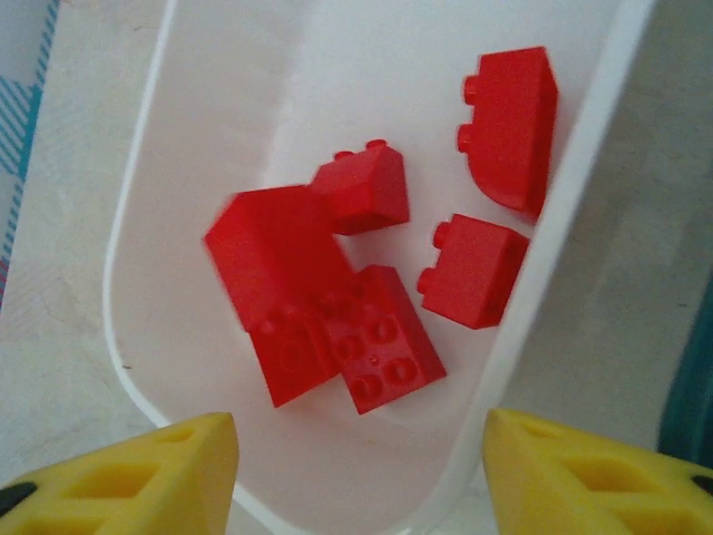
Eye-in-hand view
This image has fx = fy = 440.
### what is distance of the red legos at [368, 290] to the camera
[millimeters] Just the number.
161

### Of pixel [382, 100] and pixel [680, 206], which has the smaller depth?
pixel [680, 206]

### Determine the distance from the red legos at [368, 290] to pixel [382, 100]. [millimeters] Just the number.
86

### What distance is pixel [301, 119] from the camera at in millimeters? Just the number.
214

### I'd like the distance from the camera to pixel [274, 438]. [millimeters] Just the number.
164

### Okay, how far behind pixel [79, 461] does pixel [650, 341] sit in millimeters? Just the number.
64

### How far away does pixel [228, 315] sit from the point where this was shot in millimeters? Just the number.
211

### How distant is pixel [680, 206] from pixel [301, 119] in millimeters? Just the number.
158

